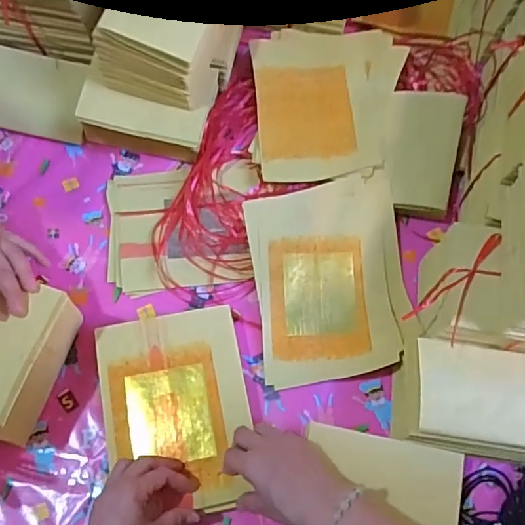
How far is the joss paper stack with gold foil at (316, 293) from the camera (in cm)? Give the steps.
Opposite edges: (310, 188), (343, 379)
True size ~ 24.2 cm
Size in pixels = sqrt((343 - 310)**2 + (379 - 188)**2) = 194 px
Focal length ~ 520 px
Depth = focal length * true size / size in pixels = 520 * 24.2 / 194 = 64.9 cm
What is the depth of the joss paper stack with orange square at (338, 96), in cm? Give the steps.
Opposite edges: (250, 55), (407, 55)
True size ~ 21.5 cm
Size in pixels = 407 - 250 = 157 px
Depth = focal length * true size / size in pixels = 520 * 21.5 / 157 = 71.2 cm
